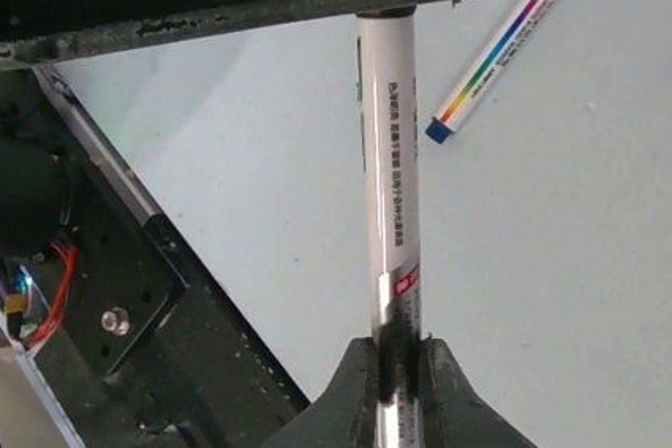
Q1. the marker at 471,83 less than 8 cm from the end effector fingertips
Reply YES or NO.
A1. NO

